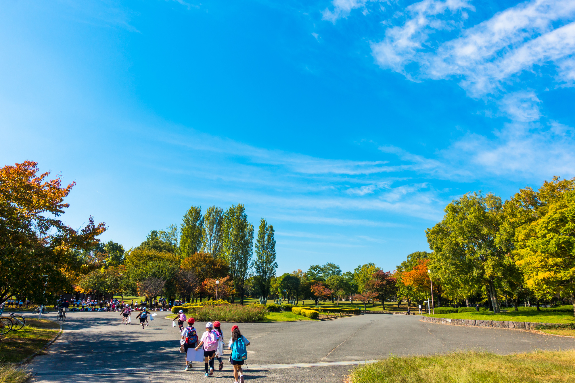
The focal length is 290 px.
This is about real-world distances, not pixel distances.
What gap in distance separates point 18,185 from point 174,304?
35.7m

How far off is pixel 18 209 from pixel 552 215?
3136 cm

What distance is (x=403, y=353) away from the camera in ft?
39.8

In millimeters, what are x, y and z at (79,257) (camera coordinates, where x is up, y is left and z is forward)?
(-10621, 33365, 47219)

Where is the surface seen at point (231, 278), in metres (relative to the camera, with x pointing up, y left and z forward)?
(-15.43, 9.89, 52.25)

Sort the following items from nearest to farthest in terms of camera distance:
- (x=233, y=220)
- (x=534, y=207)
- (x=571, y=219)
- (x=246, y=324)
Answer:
(x=571, y=219)
(x=246, y=324)
(x=534, y=207)
(x=233, y=220)

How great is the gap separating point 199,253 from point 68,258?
1504 inches

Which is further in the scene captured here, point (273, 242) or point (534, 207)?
point (273, 242)

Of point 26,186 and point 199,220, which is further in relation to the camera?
point 199,220

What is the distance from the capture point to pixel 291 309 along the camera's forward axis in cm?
3938

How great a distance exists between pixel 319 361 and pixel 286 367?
1582 millimetres

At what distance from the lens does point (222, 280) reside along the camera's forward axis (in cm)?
4550

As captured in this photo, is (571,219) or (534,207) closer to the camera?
(571,219)

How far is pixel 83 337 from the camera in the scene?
1487 cm

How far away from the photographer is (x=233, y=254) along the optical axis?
176 ft

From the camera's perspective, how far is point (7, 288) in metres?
12.0

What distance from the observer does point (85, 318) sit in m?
25.5

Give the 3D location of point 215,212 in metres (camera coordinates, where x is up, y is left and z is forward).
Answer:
(-4.13, 13.98, 57.06)

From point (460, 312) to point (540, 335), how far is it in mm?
21526

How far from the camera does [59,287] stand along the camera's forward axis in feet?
41.2

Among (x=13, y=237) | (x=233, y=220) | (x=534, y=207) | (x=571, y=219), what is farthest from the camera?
(x=233, y=220)

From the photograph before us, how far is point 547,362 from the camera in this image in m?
8.53

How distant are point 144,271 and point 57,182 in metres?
28.7
